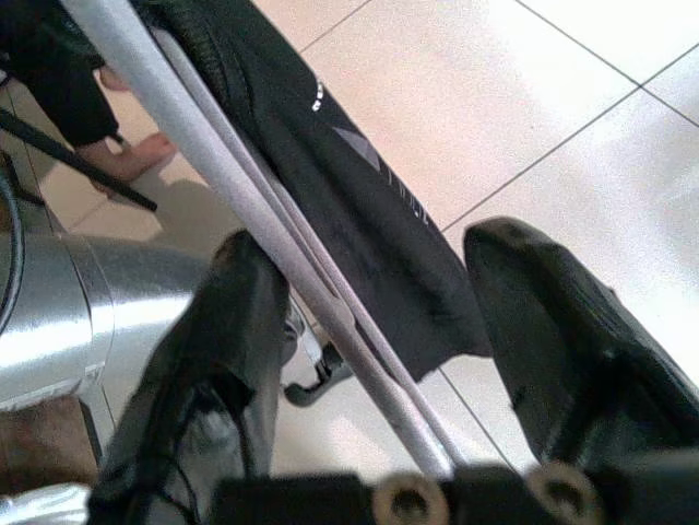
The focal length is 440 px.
What's the range from the camera to point 44,272? Answer in a sentence.
Measured from the camera, point 44,272 is 217 mm away.
Roughly how much farther back than point 68,339 is point 528,153? Answer in a sentence.
The additional distance from the camera to point 528,153, beyond point 68,339, is 480 mm.
what depth is point 328,455 at
Answer in a sentence.
From the viewpoint of this photo, point 328,455 is 694 mm away.
Where along the depth axis is point 435,93, counting from the camera? Answer in a sentence.
Point 435,93 lies at roughly 793 mm from the camera.
What depth does the camera see point 258,240 at? Answer in a sentence.
The distance from the camera to point 258,240 comes out to 81 mm.
